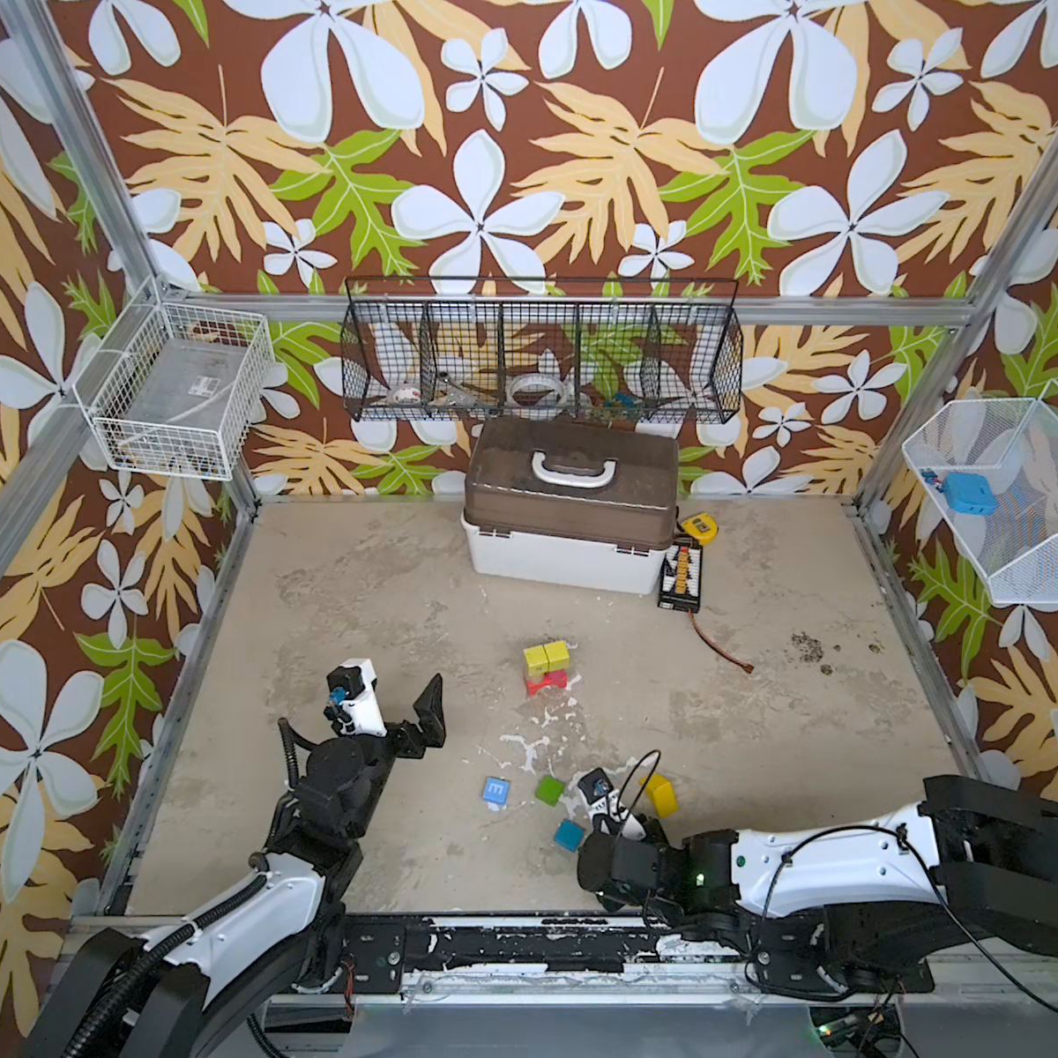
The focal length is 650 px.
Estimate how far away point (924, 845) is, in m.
0.461
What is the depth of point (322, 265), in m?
0.913
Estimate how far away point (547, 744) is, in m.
0.924
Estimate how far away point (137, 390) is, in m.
0.868
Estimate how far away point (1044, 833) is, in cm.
46.4
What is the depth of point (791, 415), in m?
1.127
